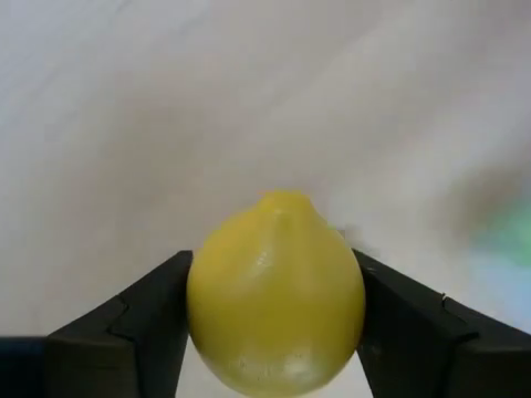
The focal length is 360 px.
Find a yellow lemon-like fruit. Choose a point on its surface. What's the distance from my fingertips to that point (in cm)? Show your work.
Where the fingertips would meet: at (257, 264), depth ≈ 11.0 cm
Yellow lemon-like fruit: at (277, 282), depth ≈ 7.7 cm
Forward = object depth − fingertip depth = 7.7 − 11.0 = -3.3 cm
Right of the fingertips ≈ 0.1 cm
Down from the fingertips ≈ -0.2 cm
Distance = √(forward² + right² + down²) = √((-3.3)² + 0.1² + (-0.2)²) = 3.3 cm
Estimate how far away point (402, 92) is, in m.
0.17
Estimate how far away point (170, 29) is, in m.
0.14
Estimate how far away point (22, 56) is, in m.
0.13
